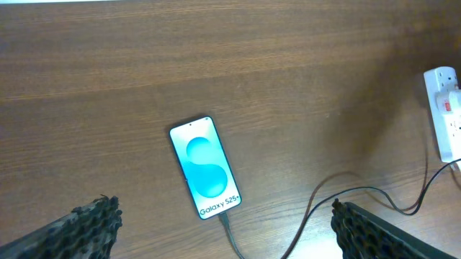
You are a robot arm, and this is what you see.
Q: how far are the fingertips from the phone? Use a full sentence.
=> The straight-line distance between the gripper tips and the phone is 11.5 inches.
